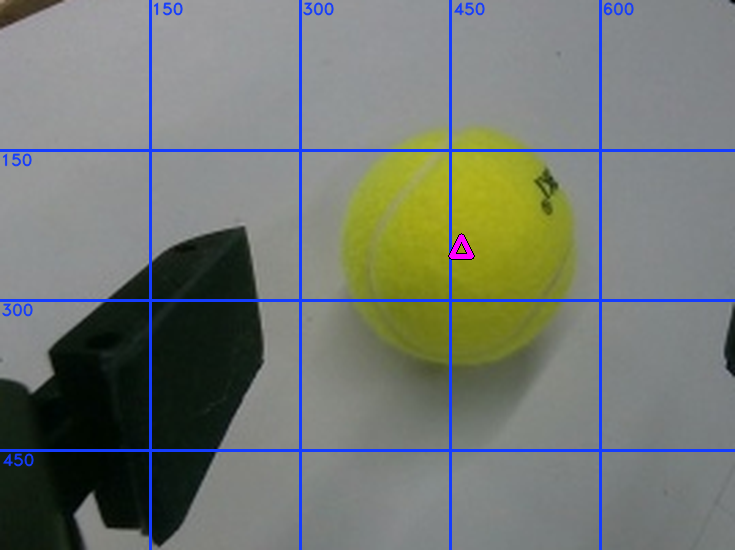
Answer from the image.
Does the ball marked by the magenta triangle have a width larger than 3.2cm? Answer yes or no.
yes

